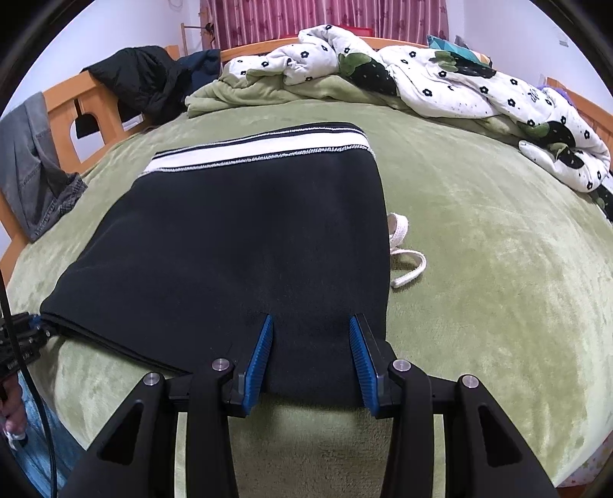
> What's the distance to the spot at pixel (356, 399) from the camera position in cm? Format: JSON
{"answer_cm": 9.6}
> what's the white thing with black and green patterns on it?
it looks like a bunched-up blanket or duvet.
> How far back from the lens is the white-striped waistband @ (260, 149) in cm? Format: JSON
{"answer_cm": 20.8}
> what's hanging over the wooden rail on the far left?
a grey piece of clothing
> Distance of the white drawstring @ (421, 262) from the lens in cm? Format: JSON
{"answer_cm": 16.6}
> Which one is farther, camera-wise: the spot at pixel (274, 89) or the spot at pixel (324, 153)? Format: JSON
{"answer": "spot at pixel (274, 89)"}
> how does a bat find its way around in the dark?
most bats make high-pitched sounds and listen for the echoes.
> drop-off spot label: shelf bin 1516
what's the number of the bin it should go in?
bin 1516
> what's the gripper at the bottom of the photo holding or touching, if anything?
its blue-tipped jaws are open around the near edge of the black cloth, and it doesn't look like they've closed on it.
